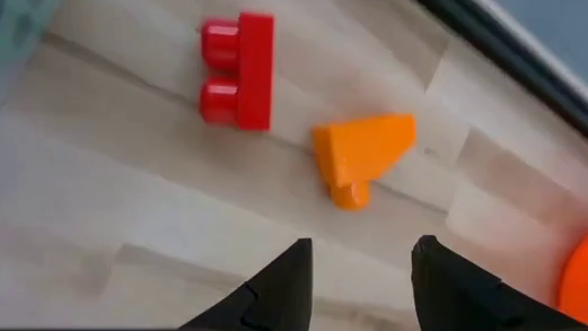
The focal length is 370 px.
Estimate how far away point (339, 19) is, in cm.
24.6
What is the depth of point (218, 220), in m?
0.237
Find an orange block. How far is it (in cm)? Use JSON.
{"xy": [359, 155], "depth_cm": 23.3}
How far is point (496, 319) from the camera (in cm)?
6.1
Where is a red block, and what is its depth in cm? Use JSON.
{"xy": [240, 71], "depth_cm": 19.8}
